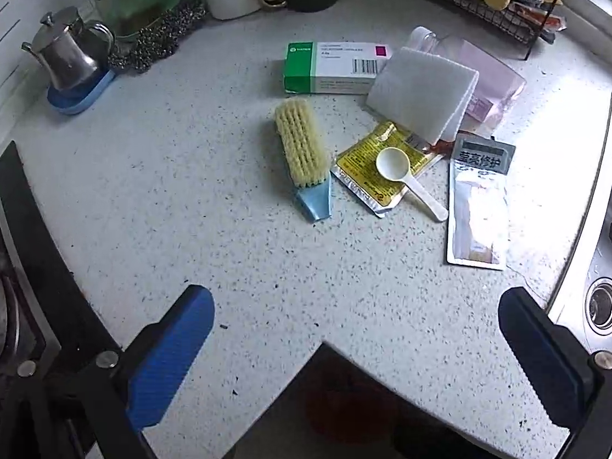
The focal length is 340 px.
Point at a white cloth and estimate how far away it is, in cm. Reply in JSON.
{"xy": [422, 90], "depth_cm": 29.3}
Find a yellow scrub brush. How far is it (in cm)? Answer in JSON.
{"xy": [302, 155], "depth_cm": 27.7}
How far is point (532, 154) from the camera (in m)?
0.319
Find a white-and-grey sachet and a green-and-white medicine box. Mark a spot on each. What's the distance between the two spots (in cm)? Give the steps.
White-and-grey sachet: at (480, 205), depth ≈ 29.2 cm
Green-and-white medicine box: at (332, 69), depth ≈ 31.9 cm
Gap across the image ≈ 19.2 cm
Depth gap = 31.9 - 29.2 = 2.7 cm
Distance = √(gap across the image² + depth gap²) = √(19.2² + 2.7²) = 19.4 cm
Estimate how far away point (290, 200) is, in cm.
28.8
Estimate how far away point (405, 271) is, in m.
0.268
